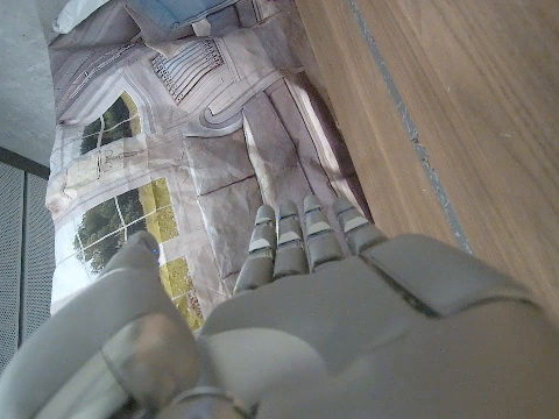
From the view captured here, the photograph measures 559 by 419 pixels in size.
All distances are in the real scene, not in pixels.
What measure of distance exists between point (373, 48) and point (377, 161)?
0.503 feet

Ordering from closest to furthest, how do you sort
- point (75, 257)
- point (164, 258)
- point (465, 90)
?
point (465, 90) < point (164, 258) < point (75, 257)

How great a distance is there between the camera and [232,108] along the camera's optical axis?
2.220ft

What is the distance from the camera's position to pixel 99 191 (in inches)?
23.50

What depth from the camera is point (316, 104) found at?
2.077 feet

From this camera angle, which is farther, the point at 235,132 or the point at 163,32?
the point at 163,32

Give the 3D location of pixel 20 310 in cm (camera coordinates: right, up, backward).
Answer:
(-116.1, -41.4, -106.0)

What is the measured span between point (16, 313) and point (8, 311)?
32mm

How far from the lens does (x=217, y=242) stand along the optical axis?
568mm

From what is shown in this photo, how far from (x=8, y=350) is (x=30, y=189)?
71.9 cm

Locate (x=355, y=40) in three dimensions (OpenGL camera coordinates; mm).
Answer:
(111, 232, -405)

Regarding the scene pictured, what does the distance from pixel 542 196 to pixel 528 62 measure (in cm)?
7.7

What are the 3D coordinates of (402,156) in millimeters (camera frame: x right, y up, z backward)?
(158, 63, -357)

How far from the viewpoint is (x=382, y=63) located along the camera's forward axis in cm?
34.4

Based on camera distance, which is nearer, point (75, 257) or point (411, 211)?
point (411, 211)

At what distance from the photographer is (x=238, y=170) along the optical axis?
624 millimetres

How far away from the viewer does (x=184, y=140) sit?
0.680 meters

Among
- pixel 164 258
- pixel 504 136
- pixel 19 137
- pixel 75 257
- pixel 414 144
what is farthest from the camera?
pixel 19 137

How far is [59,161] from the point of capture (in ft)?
2.280

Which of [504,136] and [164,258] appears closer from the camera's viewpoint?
[504,136]

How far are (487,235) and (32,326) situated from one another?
161.7cm

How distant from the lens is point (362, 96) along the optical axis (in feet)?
1.430

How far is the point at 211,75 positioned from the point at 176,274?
0.470m
